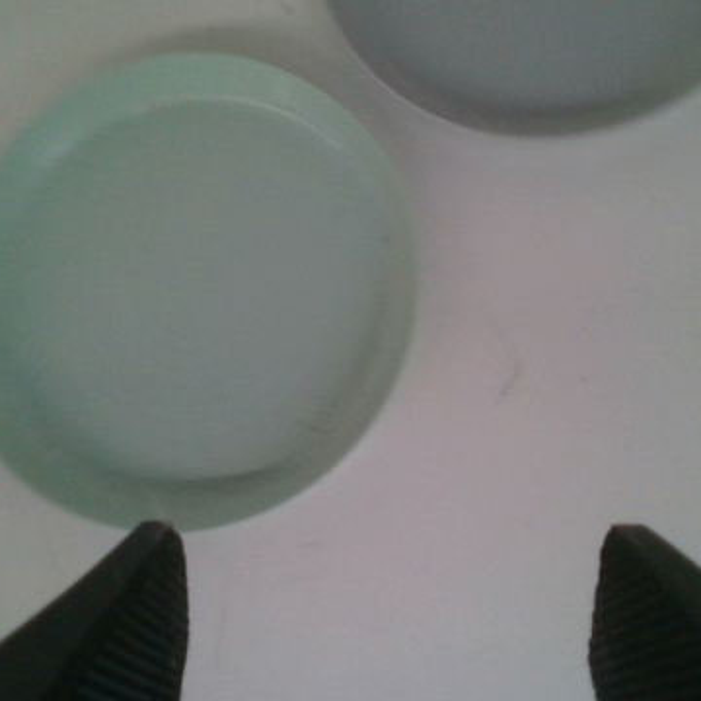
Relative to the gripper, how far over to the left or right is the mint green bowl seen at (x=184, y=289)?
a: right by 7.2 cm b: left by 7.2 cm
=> b
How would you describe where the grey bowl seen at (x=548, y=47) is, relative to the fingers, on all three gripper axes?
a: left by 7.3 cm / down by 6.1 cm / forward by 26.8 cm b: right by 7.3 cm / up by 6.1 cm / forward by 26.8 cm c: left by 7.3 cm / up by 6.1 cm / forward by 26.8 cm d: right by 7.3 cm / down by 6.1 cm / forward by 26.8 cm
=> b
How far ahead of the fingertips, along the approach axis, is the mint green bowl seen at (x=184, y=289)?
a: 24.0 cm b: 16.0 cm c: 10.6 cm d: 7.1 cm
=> a
